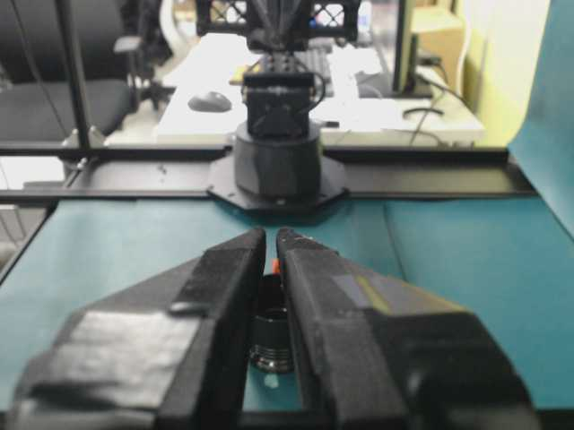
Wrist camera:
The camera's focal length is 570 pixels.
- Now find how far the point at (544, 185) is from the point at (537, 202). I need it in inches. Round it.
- about 2 in
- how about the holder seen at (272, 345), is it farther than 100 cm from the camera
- no
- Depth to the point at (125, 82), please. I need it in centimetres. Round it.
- about 258 cm
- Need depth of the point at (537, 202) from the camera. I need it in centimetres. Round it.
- about 84 cm
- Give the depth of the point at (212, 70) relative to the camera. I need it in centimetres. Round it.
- about 159 cm
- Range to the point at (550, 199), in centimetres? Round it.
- about 85 cm
